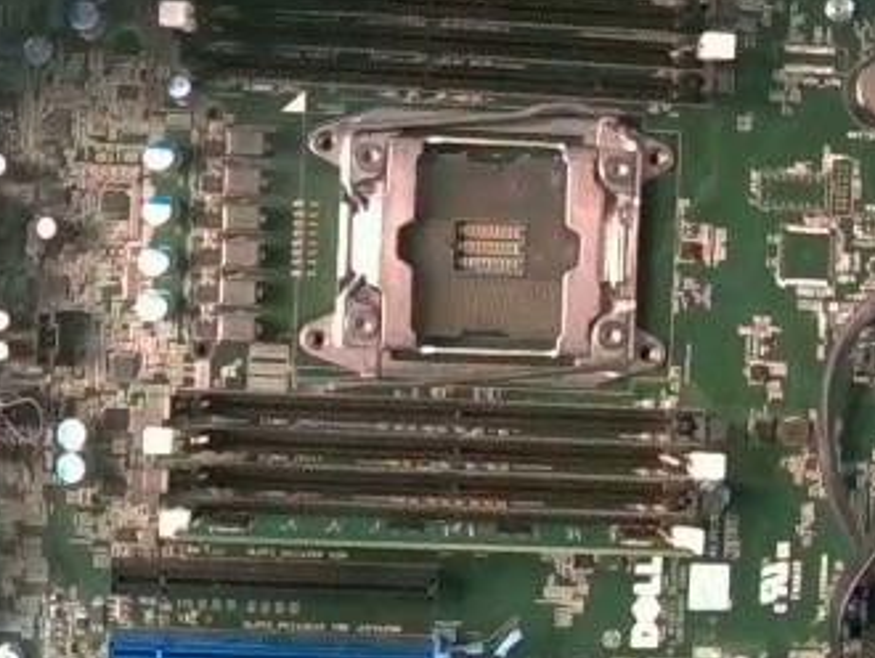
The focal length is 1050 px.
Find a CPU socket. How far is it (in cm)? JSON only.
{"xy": [486, 226], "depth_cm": 29.9}
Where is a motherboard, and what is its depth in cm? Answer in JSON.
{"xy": [422, 261], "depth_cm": 29.7}
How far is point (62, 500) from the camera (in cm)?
29.6
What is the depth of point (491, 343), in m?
0.299
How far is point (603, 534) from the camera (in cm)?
29.9
